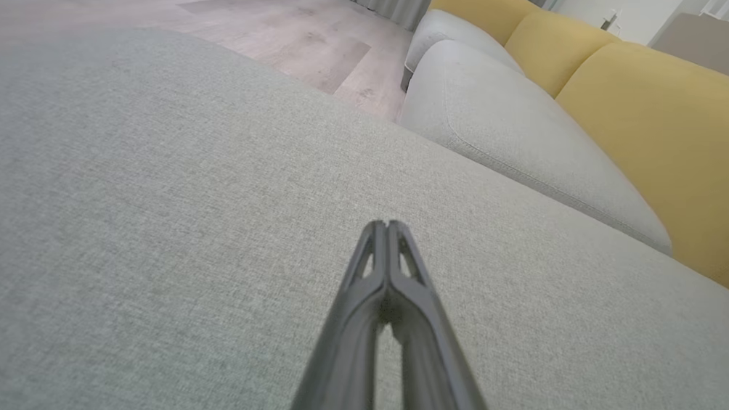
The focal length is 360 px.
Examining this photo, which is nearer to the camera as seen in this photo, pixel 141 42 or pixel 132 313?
pixel 132 313

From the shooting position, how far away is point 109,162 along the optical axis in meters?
0.193

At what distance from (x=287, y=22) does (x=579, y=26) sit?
4.711 ft

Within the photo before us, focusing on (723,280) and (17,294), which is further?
(723,280)

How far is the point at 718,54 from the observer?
1.138m

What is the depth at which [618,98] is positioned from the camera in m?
1.101

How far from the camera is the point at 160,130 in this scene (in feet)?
0.748

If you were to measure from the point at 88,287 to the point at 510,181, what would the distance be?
37.4 cm

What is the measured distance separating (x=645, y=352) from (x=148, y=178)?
349mm

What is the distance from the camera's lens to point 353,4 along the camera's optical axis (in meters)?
3.009

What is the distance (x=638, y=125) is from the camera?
37.76 inches

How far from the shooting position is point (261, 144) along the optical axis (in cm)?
25.6

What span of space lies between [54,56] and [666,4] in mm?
2160

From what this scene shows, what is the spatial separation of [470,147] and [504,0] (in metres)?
2.280

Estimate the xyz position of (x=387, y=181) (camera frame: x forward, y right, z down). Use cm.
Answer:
(28.4, 1.9, -1.9)

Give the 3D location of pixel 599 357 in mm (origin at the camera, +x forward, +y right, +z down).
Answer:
(220, 153, 100)

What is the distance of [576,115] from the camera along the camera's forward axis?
4.198 ft

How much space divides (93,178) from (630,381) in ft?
1.098

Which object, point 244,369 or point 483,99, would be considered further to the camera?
point 483,99

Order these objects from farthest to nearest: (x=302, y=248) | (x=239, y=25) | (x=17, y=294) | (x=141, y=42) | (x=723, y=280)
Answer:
(x=239, y=25) → (x=723, y=280) → (x=141, y=42) → (x=302, y=248) → (x=17, y=294)

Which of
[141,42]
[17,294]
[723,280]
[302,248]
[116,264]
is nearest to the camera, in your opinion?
[17,294]

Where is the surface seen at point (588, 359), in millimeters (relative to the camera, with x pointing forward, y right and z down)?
(215, 142, 99)

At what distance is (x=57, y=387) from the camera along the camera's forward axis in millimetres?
115
